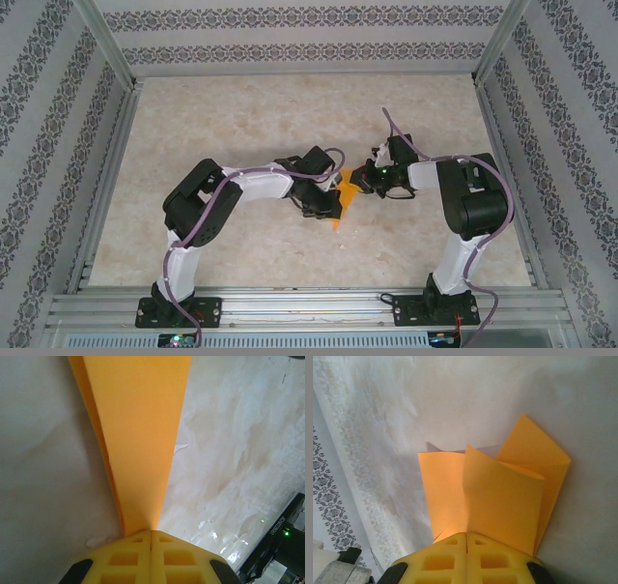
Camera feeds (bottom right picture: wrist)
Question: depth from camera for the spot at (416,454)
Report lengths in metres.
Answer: 0.118

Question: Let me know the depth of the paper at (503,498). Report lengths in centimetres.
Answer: 6.9

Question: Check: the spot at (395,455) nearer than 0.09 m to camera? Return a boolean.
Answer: False

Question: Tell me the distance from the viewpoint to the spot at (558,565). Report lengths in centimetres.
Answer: 5.9

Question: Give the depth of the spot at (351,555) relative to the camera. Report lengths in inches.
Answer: 4.7

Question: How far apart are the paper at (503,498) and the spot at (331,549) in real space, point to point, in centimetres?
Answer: 82.0

